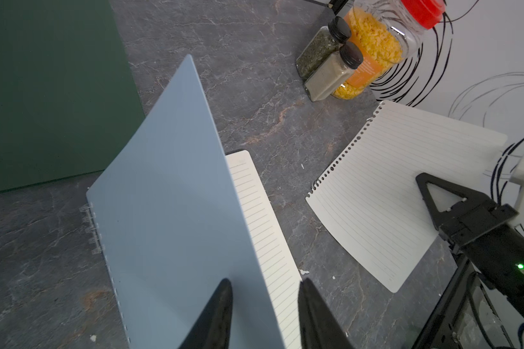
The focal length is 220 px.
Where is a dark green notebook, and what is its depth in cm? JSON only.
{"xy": [52, 112], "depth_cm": 21.4}
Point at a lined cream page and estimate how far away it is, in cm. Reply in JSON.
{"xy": [278, 267], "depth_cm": 28.1}
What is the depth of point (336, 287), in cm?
31.8
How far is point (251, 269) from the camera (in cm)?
9.1
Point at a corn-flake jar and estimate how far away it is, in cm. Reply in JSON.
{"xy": [398, 8], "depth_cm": 33.5}
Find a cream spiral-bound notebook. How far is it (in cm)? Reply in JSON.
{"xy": [364, 198], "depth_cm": 36.0}
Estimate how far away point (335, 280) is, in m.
0.32
